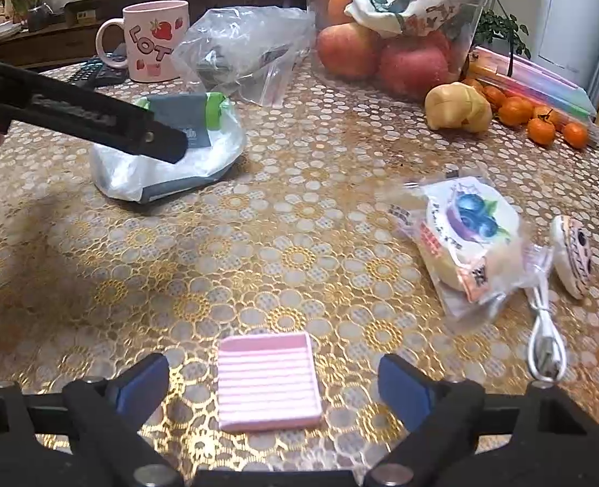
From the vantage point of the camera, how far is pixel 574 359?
7.23 inches

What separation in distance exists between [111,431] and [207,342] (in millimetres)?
121

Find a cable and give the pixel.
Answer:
(546, 339)

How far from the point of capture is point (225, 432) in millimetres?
151

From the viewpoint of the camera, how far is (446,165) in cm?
32.7

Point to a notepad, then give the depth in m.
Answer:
(268, 380), 0.164 m

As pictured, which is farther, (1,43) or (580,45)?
(1,43)

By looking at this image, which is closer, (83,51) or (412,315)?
(412,315)

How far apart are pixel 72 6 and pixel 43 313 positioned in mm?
1914

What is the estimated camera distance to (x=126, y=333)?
7.23 inches

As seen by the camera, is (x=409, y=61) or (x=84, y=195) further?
(x=409, y=61)

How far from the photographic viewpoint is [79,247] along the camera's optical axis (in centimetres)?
22.6

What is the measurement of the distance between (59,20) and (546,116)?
216.2cm

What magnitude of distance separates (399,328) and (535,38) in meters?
1.69

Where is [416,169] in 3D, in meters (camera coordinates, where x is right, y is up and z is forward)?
(0.095, 0.060, 0.317)

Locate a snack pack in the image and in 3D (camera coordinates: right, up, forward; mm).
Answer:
(467, 242), at (87, 1, 197)

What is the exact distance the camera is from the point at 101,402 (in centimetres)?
7.4

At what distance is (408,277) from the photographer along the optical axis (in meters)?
0.22

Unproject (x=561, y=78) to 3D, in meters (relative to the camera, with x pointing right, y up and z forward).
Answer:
(0.372, 0.236, 0.448)

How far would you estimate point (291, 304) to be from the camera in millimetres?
205
